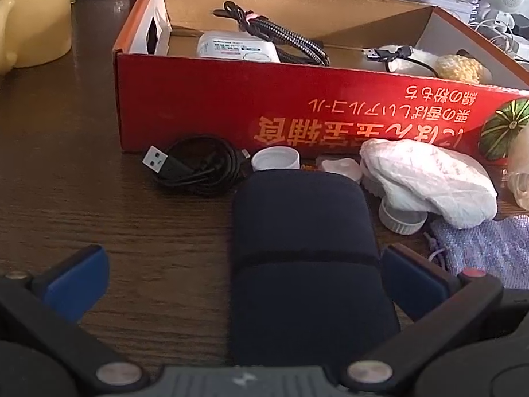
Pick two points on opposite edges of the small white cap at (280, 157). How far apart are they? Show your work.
Physical size ~ 3.0 cm
Edges: (252, 159), (299, 157)
Apparent size = sqrt((299 - 252)**2 + (159 - 157)**2) = 47 px
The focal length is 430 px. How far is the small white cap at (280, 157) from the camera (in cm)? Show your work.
Distance from the camera = focal length * physical size / apparent size = 430 * 3.0 / 47 = 27.4 cm
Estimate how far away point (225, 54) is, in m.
0.314
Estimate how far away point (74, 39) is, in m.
0.433
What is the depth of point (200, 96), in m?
0.250
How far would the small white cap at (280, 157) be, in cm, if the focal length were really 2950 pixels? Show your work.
Distance from the camera = focal length * physical size / apparent size = 2950 * 3.0 / 47 = 188.3 cm
